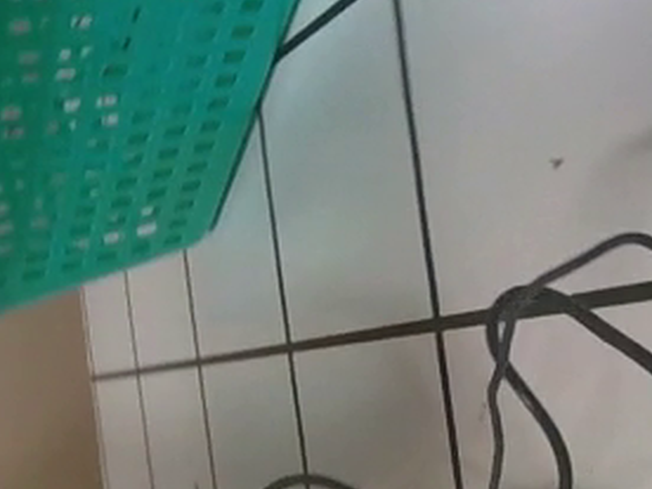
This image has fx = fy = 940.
**Question:** Pixel (192,201) or pixel (22,197): which one is farther away from the camera?
**Answer:** pixel (192,201)

**Question:** Compute the depth of pixel (527,140) in camera coordinates. [centimeters]
**Answer:** 21.7

**Question:** Is it more than 40 centimeters from the camera to pixel (17,213)?
**Answer:** No.

**Question:** Which one is more distant from the lens: pixel (98,315) or pixel (572,376)?
**Answer:** pixel (98,315)

**Question:** What distance is pixel (36,364) from the camera at? [centimeters]
**Answer:** 68.0

